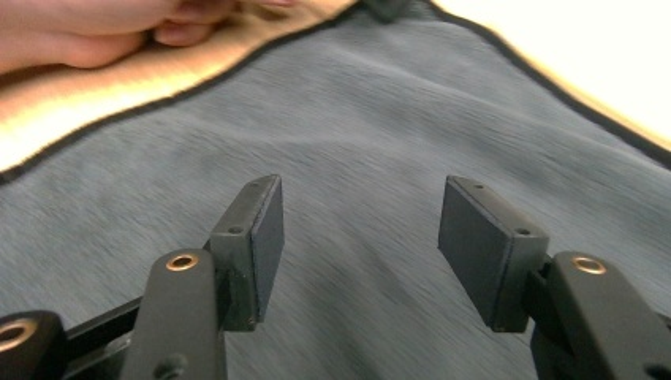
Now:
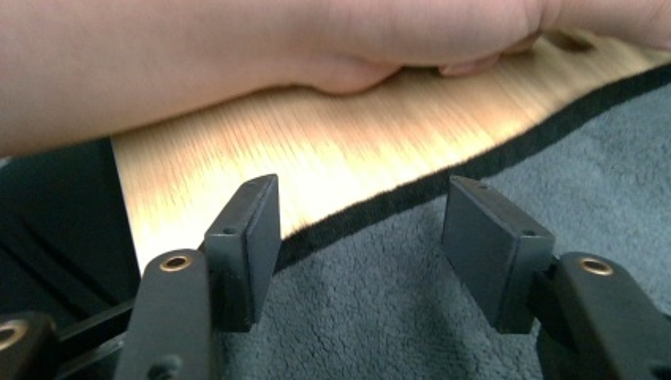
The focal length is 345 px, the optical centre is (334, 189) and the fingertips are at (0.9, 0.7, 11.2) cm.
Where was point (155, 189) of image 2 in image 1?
out of view
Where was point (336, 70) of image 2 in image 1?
[61, 46]
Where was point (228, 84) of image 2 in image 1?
out of view
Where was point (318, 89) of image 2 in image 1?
[69, 65]
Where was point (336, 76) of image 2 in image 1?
[67, 52]
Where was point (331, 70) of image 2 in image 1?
[57, 46]
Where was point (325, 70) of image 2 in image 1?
[53, 46]
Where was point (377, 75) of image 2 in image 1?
[104, 47]
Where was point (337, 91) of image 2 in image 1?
[84, 65]
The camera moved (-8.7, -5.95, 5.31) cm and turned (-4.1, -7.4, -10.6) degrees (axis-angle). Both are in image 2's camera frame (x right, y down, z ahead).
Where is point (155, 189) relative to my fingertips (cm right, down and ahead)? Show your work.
In image 1: out of view, so can't triangulate
Estimated depth ≈ 12.1 cm
Right of the camera = (x - centre x) * depth / focal length = (155 - 334) * 12.1 / 345 = -6.3 cm
Down from the camera = (y - centre y) * depth / focal length = (189 - 189) * 12.1 / 345 = 0.0 cm
From the fingertips = (right, down, depth) - fingertips = (-6.3, 0.0, 12.1) - (0.9, 0.7, 11.2) = (-7.2, -0.7, 0.9) cm
Is that point where the fingertips would close? no
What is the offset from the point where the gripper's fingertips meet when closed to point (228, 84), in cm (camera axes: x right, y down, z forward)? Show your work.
In image 1: out of view, so can't triangulate
Estimated depth ≈ 11.8 cm
Right of the camera = (x - centre x) * depth / focal length = (228 - 334) * 11.8 / 345 = -3.6 cm
Down from the camera = (y - centre y) * depth / focal length = (84 - 189) * 11.8 / 345 = -3.6 cm
From the fingertips = (right, down, depth) - fingertips = (-3.6, -3.6, 11.8) - (0.9, 0.7, 11.2) = (-4.5, -4.3, 0.6) cm
Is that point where the fingertips would close? no
